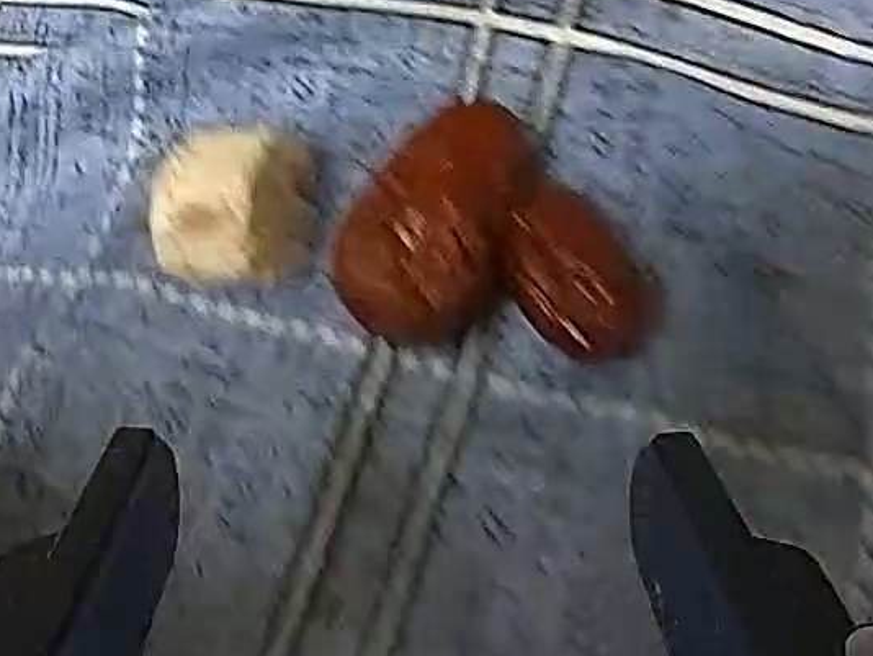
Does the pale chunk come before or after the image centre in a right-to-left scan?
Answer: after
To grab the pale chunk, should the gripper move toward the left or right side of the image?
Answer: left
